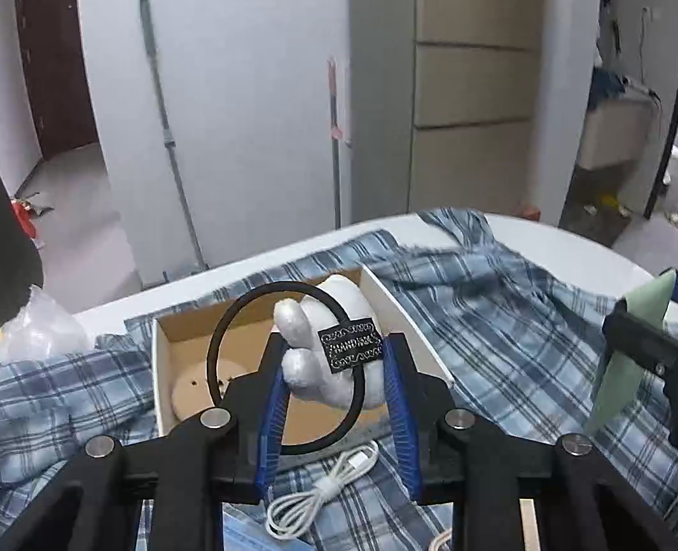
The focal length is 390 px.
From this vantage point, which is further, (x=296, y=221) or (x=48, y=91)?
(x=48, y=91)

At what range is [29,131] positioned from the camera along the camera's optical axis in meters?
2.677

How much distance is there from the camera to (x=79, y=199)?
233.2 cm

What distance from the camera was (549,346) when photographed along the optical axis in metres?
0.376

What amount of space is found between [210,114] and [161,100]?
7.23 inches

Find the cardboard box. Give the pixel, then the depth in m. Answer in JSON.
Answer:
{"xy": [423, 345], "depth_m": 0.347}

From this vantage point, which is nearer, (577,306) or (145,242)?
(577,306)

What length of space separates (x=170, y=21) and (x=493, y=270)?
122.3 cm

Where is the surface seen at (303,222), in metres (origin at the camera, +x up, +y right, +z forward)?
(0.225, -0.150, 1.647)

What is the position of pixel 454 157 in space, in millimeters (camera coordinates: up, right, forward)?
(368, 366, 1157)

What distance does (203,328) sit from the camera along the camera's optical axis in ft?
1.319

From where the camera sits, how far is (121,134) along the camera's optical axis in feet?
3.709

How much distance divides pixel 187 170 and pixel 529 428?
133.6 cm

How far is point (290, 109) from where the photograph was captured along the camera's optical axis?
1.337 meters

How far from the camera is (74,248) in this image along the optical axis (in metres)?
1.861

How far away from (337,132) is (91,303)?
4.356 feet

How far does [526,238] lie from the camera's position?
56.5cm

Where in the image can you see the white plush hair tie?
(322, 361)

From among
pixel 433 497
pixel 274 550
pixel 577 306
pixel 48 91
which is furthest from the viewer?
pixel 48 91
